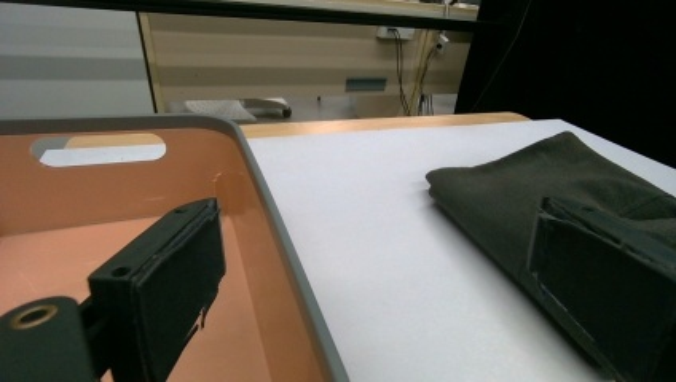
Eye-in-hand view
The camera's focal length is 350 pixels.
### How far are pixel x=469, y=72 and pixel x=444, y=137 from each other?
(A) 1.146 metres (B) 0.562 metres
A

### is pixel x=444, y=137 more distant from the lens than pixel x=340, y=190
(A) Yes (B) No
A

### Between pixel x=48, y=284 and pixel x=337, y=66, which is at greater depth?
(A) pixel x=337, y=66 (B) pixel x=48, y=284
A

### If you measured straight from pixel x=228, y=32 to pixel x=337, y=66 with a ruler, what would you get?
(A) 0.470 metres (B) 0.269 metres
A

### What is the distance between the camera and pixel x=228, y=32?
(A) 6.285 metres (B) 0.599 metres (C) 1.311 metres (D) 2.870 metres
C

